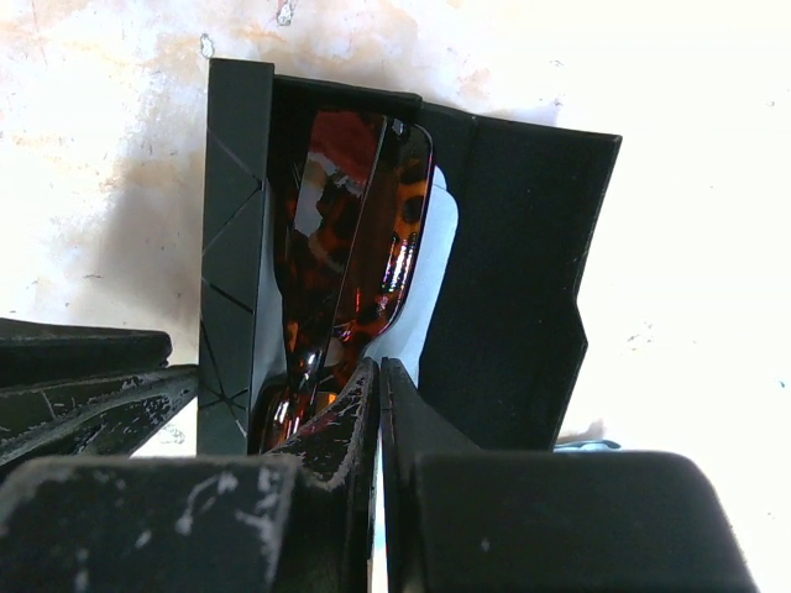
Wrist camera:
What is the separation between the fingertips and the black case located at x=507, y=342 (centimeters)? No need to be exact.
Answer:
4 cm
